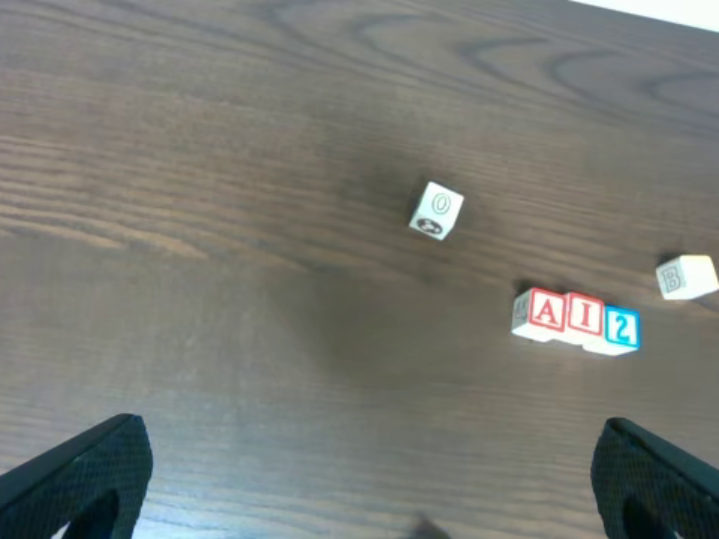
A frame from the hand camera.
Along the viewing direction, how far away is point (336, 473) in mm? 329 millimetres.
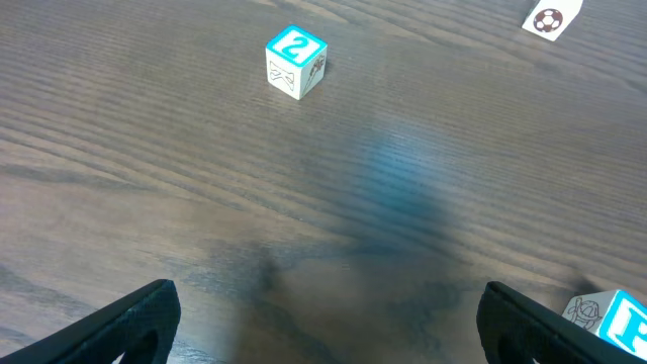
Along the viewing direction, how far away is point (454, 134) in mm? 229 millimetres.
